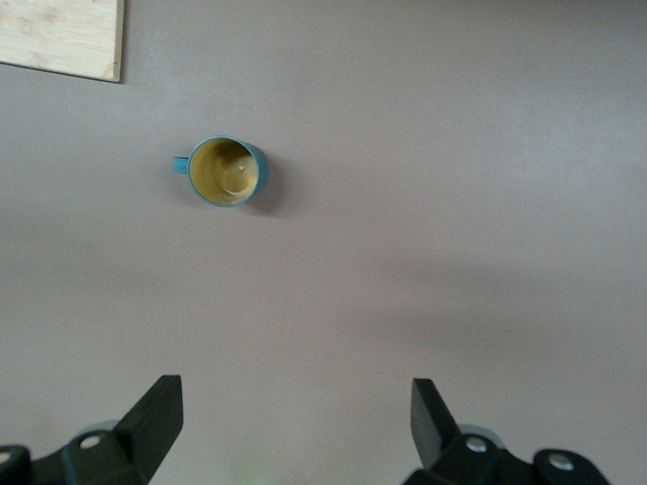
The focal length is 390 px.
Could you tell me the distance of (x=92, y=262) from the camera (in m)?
0.57

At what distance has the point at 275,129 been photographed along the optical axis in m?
0.53

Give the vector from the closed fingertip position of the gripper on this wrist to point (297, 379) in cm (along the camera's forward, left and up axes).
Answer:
(44.2, 3.3, -15.0)

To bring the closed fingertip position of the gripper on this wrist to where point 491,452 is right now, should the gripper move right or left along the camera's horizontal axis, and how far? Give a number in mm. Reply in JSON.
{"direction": "right", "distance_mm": 54}

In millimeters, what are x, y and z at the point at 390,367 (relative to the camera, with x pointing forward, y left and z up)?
(600, -99, -189)

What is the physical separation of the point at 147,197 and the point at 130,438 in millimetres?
495

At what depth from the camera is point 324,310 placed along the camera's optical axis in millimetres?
582

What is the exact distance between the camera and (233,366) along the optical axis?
602mm

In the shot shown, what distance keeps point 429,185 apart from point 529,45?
0.22 meters

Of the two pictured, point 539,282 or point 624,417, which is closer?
point 539,282

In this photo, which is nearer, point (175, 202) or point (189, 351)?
point (175, 202)

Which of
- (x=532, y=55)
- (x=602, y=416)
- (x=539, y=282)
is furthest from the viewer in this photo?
(x=602, y=416)

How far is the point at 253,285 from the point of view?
575 mm

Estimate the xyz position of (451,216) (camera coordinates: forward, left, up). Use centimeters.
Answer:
(55.1, -17.7, 3.9)

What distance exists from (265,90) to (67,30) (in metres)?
0.26

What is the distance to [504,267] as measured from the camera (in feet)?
1.85

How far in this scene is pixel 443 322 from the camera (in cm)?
58.4

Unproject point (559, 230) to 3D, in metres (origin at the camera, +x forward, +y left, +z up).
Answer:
(0.553, -0.333, 0.019)

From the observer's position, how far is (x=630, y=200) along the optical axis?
1.783 ft

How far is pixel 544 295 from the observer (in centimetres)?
57.4

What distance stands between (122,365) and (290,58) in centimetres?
51.8

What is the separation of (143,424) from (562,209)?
589 mm

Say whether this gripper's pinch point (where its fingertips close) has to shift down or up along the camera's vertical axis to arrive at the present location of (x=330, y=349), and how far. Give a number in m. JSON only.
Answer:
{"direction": "down", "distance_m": 0.100}

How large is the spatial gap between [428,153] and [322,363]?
0.35 metres

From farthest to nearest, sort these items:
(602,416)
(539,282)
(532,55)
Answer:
(602,416), (539,282), (532,55)

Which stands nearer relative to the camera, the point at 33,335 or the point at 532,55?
the point at 532,55

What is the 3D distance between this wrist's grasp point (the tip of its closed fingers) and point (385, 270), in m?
0.42
